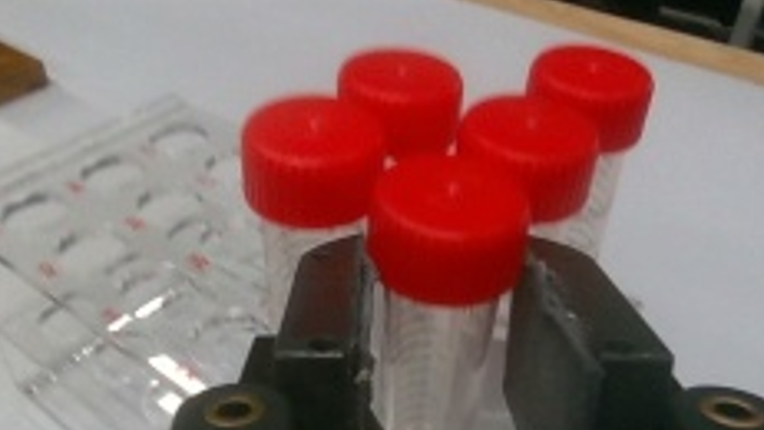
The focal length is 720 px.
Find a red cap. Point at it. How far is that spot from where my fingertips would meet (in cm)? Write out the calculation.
Where the fingertips would meet: at (426, 302), depth: about 11.2 cm
Red cap: at (451, 213), depth: about 7.9 cm
Ahead = object depth - fingertip depth = 7.9 - 11.2 = -3.3 cm
Right of the fingertips: about 0.0 cm
Down from the fingertips: about -1.2 cm
Total distance = sqrt(ahead^2 + right^2 + down^2) = sqrt((-3.3)^2 + 0.0^2 + (-1.2)^2) = 3.5 cm
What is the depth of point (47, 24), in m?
0.456
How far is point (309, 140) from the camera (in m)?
0.088
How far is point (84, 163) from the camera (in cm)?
19.8
